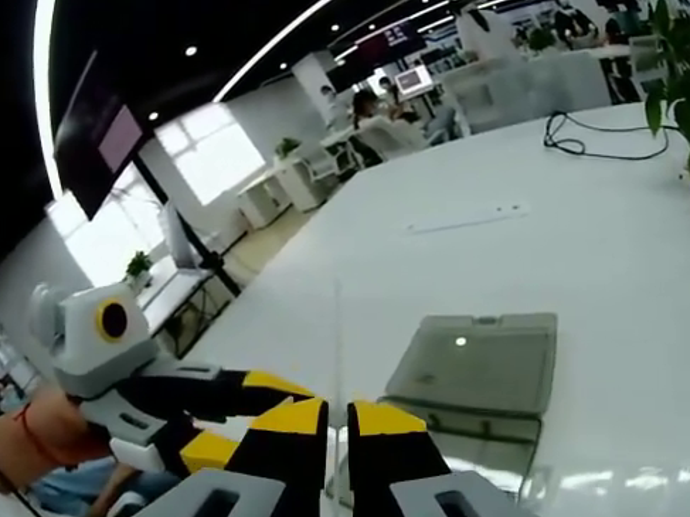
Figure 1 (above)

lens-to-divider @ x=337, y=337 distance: 18.0 inches
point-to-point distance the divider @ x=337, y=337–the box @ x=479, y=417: 11.0 inches
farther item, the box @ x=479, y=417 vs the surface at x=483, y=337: the surface at x=483, y=337
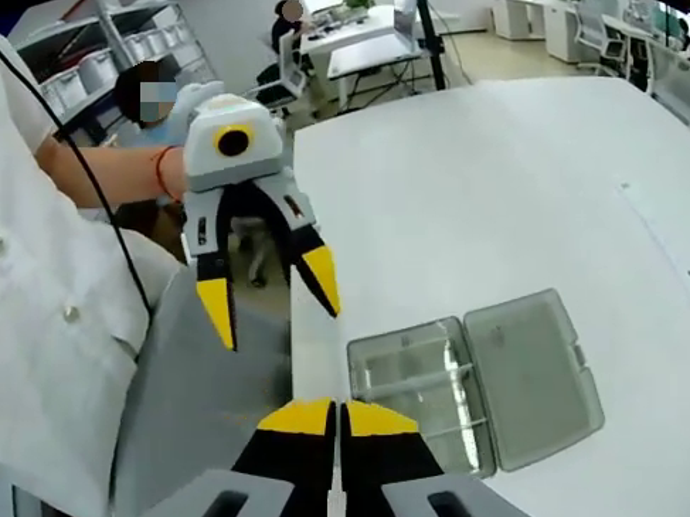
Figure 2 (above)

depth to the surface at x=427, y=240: 15.6 inches
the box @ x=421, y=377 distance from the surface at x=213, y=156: 11.0 inches
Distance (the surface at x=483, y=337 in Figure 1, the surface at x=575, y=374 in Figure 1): 4.4 inches
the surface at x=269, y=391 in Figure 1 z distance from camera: 6.5 inches
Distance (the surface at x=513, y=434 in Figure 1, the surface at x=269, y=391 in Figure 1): 8.3 inches
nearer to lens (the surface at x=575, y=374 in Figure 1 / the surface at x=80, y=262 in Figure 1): the surface at x=575, y=374 in Figure 1
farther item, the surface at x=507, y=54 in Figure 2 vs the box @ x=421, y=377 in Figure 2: the surface at x=507, y=54 in Figure 2
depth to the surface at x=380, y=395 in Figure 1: 12.8 inches
